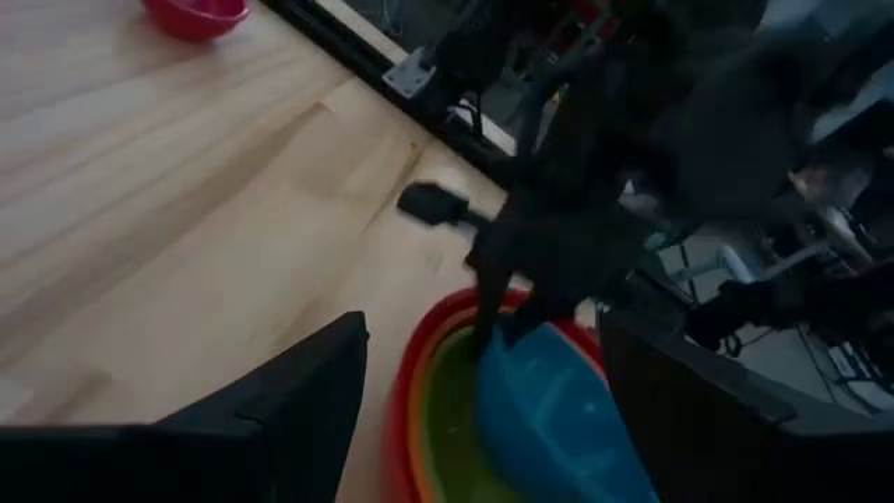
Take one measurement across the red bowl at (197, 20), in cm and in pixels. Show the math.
Physical size ≈ 8.6 cm
Edge pixels: (154, 20), (242, 20)
Size in the image = 242 − 154 = 88 px
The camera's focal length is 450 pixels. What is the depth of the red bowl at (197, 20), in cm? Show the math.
Depth = focal length × physical size / size in the image = 450 × 8.6 / 88 = 44.0 cm
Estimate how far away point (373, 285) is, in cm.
44.2
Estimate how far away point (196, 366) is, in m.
0.307
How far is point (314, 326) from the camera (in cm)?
37.9
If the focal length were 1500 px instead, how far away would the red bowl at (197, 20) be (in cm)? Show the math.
Depth = focal length × physical size / size in the image = 1500 × 8.6 / 88 = 146.6 cm
